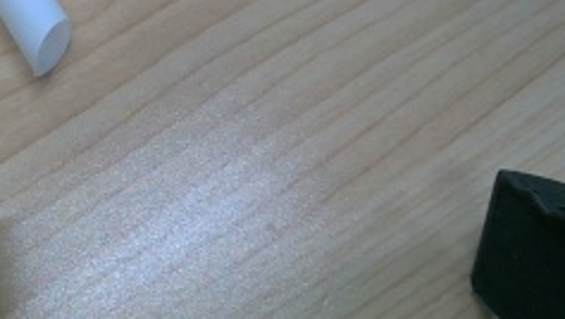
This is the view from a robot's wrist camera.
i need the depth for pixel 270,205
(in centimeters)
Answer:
10.5 cm
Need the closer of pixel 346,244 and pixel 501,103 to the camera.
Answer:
pixel 346,244
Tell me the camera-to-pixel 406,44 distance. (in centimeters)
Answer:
12.9 cm
